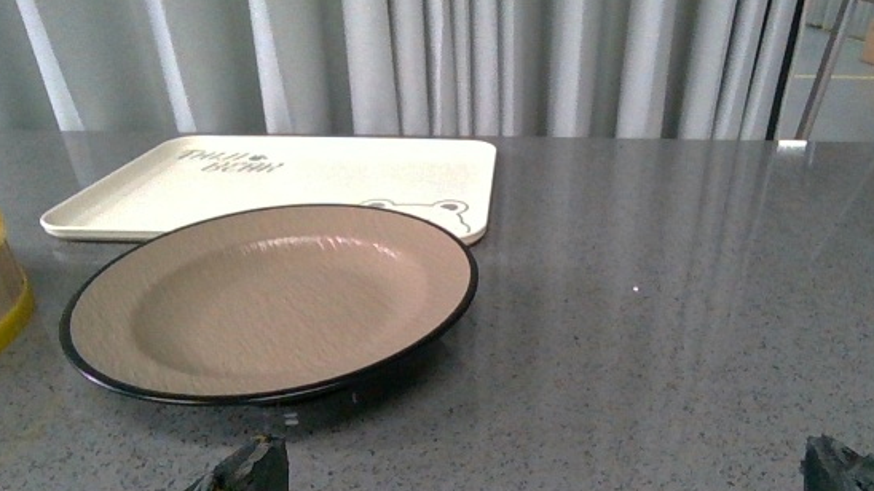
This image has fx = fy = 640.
Input: Estimate depth: the beige black-rimmed plate @ <259, 306>.
A) 21.4 cm
B) 38.8 cm
C) 11.9 cm
Output: B
Input: Work out how far left or right the beige black-rimmed plate @ <259, 306> is from the claw.
A) left: 14.4 cm
B) right: 14.4 cm
Output: A
